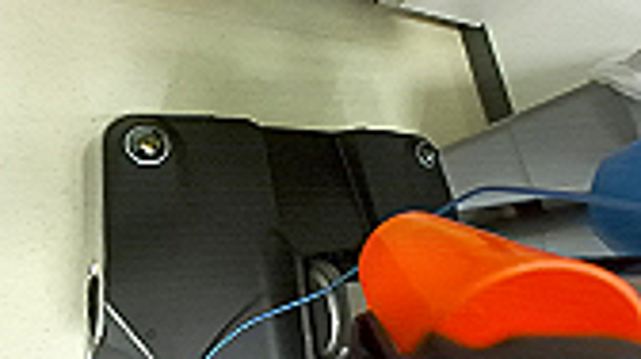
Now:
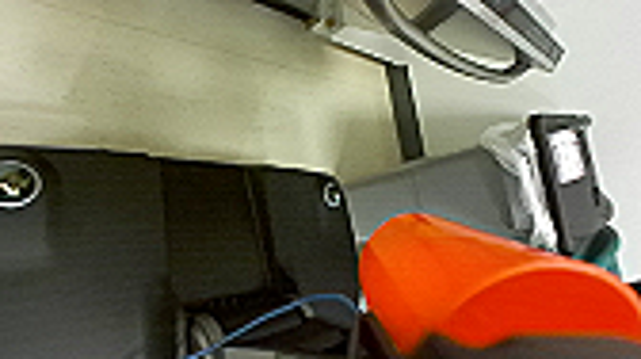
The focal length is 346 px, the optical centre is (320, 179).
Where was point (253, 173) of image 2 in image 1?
[344, 140]
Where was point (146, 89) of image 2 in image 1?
[235, 74]
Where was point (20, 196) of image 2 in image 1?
[156, 154]
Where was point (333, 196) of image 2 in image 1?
[427, 156]
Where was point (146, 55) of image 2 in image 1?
[232, 42]
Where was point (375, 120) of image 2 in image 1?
[454, 86]
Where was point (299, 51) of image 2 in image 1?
[369, 24]
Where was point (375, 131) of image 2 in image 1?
[455, 98]
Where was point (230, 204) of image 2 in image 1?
[326, 165]
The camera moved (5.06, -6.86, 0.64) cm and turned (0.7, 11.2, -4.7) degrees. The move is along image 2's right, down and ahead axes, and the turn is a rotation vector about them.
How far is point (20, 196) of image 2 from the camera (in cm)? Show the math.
In image 1: (156, 154)
Lens distortion: small
Corrected for the turn = (156, 154) rotated by (-0.7, -11.2, 4.7) degrees = (67, 137)
Parallax in y = 137 - 196 = -59 px
Pixels from centre = 137 - 179 = -42 px
Depth = (focal length · move down - pixels from centre · move ahead) / parallax = (346 · (-6.86) - (-42) · 0.64) / (-59) = (-2373.56 - (-26.88)) / (-59) = -2346.68 / (-59) = 39.8 cm
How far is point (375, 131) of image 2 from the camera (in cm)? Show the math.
In image 1: (455, 98)
Lens distortion: small
Corrected for the turn = (455, 98) rotated by (-0.7, -11.2, 4.7) degrees = (387, 115)
Parallax in y = 115 - 131 = -16 px
Pixels from centre = 115 - 179 = -64 px
Depth = (focal length · move down - pixels from centre · move ahead) / parallax = (346 · (-6.86) - (-64) · 0.64) / (-16) = (-2373.56 - (-40.96)) / (-16) = -2332.6 / (-16) = 145.8 cm
